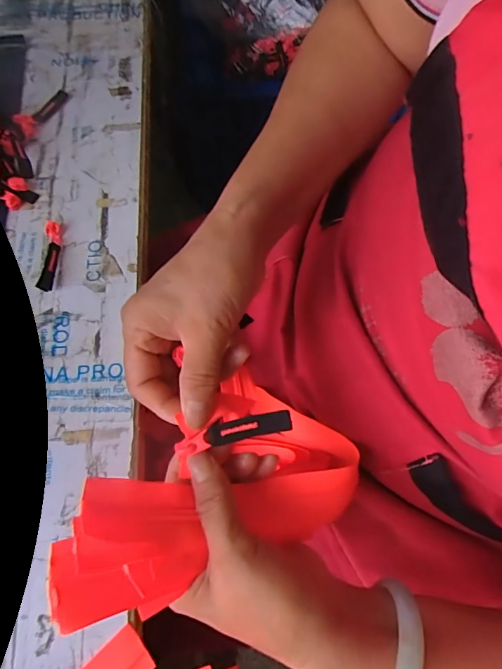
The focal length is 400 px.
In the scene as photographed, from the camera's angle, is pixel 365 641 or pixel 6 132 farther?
pixel 6 132

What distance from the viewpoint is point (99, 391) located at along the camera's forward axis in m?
0.326

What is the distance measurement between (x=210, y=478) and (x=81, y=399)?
0.156 m

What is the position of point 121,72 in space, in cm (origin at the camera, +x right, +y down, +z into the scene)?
(-14.3, -29.2, 44.4)

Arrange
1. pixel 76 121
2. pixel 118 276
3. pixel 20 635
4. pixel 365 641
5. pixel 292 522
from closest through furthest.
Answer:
pixel 365 641 < pixel 292 522 < pixel 20 635 < pixel 118 276 < pixel 76 121

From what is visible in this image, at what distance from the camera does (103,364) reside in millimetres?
333

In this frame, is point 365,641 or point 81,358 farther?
point 81,358

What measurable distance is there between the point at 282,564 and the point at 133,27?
566mm

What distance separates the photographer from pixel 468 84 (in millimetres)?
164

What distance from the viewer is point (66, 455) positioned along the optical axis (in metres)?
0.307

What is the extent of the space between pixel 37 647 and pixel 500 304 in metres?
0.342

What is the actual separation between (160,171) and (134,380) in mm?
657

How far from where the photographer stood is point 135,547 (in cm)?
19.3

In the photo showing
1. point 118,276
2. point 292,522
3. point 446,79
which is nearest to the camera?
point 446,79

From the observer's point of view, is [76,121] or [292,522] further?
[76,121]

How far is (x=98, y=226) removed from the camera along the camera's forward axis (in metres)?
0.378

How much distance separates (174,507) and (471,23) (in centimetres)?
26.1

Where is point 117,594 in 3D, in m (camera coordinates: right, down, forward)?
(-0.061, 0.119, 0.183)

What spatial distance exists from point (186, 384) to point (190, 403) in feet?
0.039

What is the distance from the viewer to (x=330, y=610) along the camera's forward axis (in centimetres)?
20.3

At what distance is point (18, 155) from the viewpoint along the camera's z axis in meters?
0.389

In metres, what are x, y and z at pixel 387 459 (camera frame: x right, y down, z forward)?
(0.097, 0.090, 0.286)

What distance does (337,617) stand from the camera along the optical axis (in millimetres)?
203
